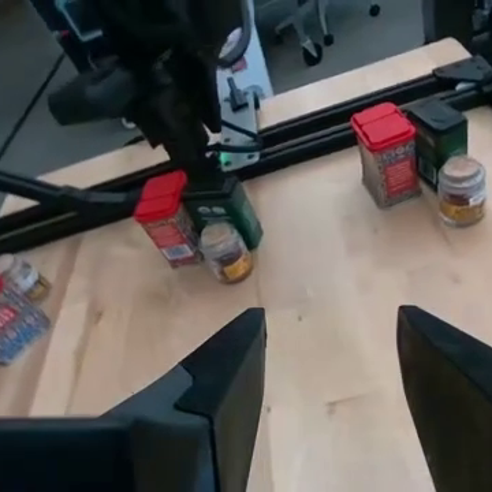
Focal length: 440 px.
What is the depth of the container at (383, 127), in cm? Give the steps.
Real size ≈ 9.6 cm
Edges: (378, 105), (397, 200)
Size in pixels = √((397 - 378)² + (200 - 105)²) = 97 px
Depth = focal length × real size / size in pixels = 440 × 9.6 / 97 = 43.5 cm
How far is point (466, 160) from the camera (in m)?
0.387
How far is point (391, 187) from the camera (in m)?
0.437
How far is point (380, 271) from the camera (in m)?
0.408
